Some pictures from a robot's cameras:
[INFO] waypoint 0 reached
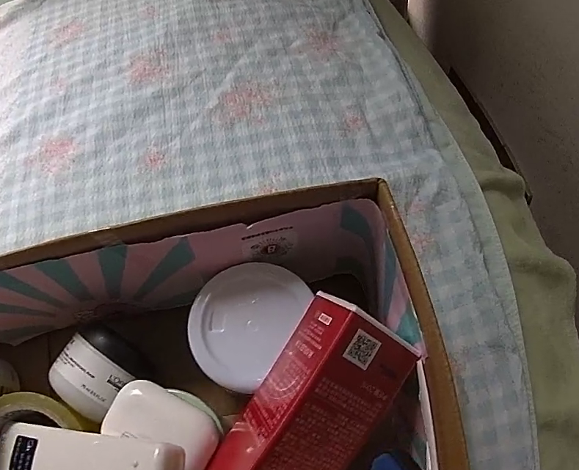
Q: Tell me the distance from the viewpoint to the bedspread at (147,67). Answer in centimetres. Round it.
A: Approximately 40 cm.
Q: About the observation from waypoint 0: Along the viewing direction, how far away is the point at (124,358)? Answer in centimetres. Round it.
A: Looks like 23 cm.
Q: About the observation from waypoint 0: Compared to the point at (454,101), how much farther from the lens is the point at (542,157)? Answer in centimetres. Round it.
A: It's 9 cm deeper.
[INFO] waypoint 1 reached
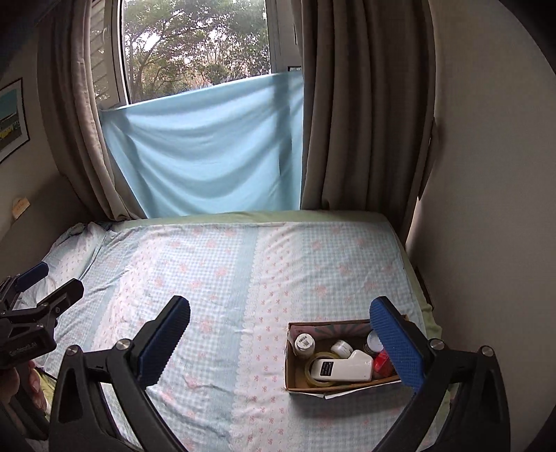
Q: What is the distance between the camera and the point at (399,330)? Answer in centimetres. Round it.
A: 8 cm, roughly.
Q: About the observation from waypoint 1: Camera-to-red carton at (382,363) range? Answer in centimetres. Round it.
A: I'd say 39 cm.
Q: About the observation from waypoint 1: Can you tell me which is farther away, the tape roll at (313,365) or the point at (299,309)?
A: the point at (299,309)
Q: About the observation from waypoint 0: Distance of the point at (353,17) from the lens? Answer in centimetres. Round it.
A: Approximately 43 cm.
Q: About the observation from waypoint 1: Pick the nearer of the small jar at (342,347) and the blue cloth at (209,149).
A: The nearer one is the small jar.
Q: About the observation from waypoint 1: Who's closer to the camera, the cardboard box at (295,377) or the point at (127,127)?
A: The cardboard box at (295,377) is closer.
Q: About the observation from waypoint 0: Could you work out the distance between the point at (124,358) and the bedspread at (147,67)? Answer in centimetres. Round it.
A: Estimated: 29 cm.
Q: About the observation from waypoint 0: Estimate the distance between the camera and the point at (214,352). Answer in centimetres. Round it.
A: The camera is 22 cm from the point at (214,352).
